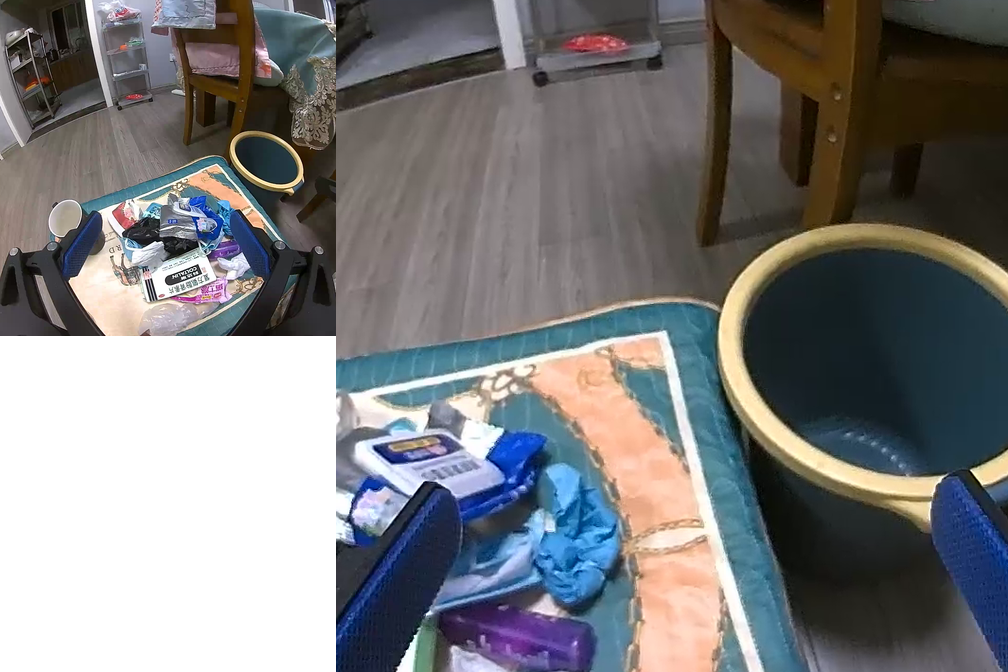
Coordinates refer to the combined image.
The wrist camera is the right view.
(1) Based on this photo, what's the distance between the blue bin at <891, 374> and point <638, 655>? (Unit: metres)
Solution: They're about 0.399 m apart.
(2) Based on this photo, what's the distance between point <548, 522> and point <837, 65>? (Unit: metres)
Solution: They're about 0.384 m apart.
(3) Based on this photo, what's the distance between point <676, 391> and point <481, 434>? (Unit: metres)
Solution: They're about 0.142 m apart.
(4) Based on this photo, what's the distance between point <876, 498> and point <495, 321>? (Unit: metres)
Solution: They're about 0.636 m apart.
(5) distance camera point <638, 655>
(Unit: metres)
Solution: 0.290 m from the camera.
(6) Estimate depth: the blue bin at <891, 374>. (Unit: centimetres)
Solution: Approximately 57.3 cm.
